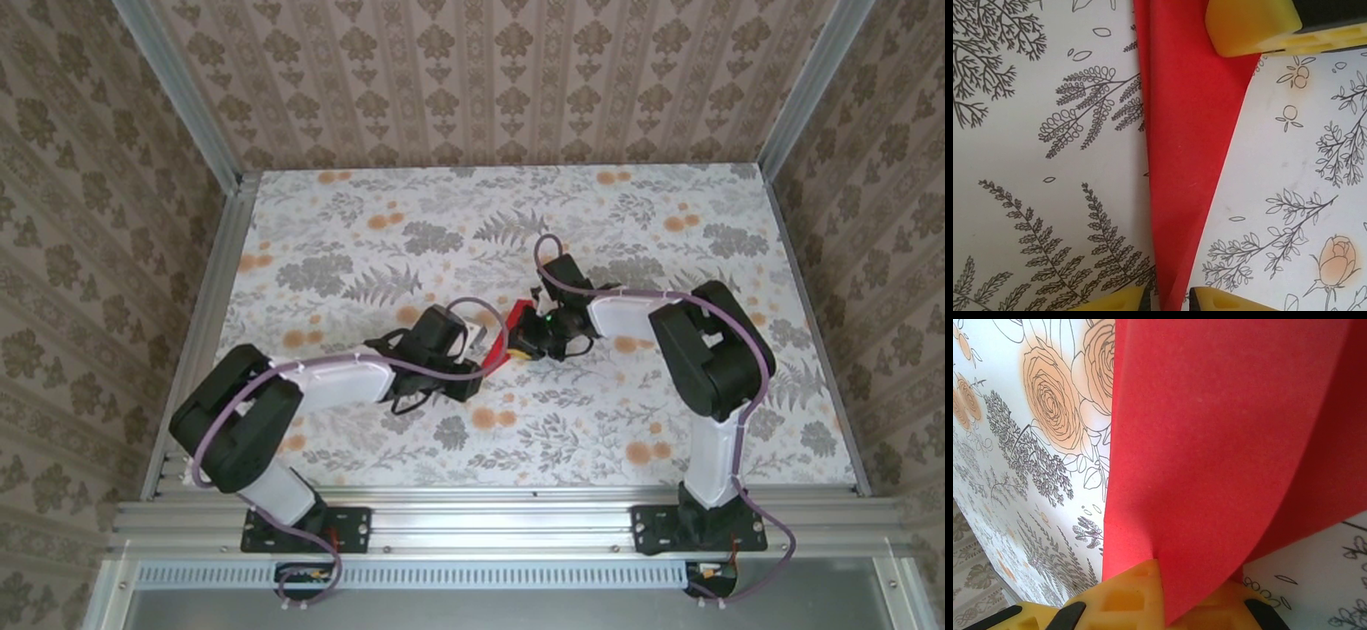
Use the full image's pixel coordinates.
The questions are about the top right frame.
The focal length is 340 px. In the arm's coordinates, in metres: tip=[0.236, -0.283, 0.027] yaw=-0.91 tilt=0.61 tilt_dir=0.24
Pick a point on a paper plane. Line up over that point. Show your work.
Paper plane: at (1187, 125)
Where the gripper would land: (1160, 292)
Offset right in the image ~ 0.009 m
Offset up in the image ~ 0.052 m
Image right, in the arm's axes = (cos(yaw), sin(yaw)) = (cos(-0.91), sin(-0.91)) = (0.614, -0.790)
Image up, in the arm's axes = (-sin(yaw), cos(yaw)) = (0.790, 0.614)
Move = offset right * image right + offset up * image up = 0.009 * (0.614, -0.790) + 0.052 * (0.790, 0.614) = (0.047, 0.025) m
Goal = tip + move = (0.236, -0.283) + (0.047, 0.025) = (0.283, -0.258) m
Length of the move = sqrt(0.047**2 + 0.025**2) = 0.053 m
Lined up already (within 0.02 m)? 0.053 >= 0.02, so no
